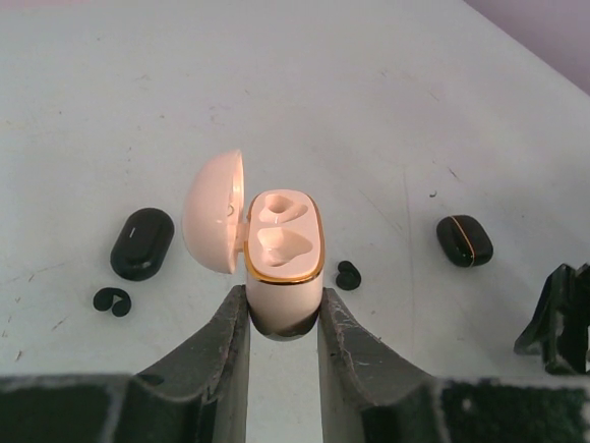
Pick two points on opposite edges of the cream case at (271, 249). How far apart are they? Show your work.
Physical span ~ 5.1 cm
Edges: (201, 170), (319, 303)
Span in the image = sqrt((319 - 201)**2 + (303 - 170)**2) = 178 px
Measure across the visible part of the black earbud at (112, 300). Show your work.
Physical span ~ 2.7 cm
Edges: (94, 294), (130, 307)
Span in the image = sqrt((130 - 94)**2 + (307 - 294)**2) = 38 px
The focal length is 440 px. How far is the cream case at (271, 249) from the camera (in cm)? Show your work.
Distance from the camera = focal length * physical span / span in the image = 440 * 5.1 / 178 = 12.6 cm
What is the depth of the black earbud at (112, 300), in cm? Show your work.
Distance from the camera = focal length * physical span / span in the image = 440 * 2.7 / 38 = 31.3 cm
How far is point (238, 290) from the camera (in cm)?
14.3
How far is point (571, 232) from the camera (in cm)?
45.6
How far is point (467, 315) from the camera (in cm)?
37.5
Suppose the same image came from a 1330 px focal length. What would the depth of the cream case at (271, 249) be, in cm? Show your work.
Distance from the camera = focal length * physical span / span in the image = 1330 * 5.1 / 178 = 38.1 cm
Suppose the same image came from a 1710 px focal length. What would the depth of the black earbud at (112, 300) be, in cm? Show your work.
Distance from the camera = focal length * physical span / span in the image = 1710 * 2.7 / 38 = 121.5 cm
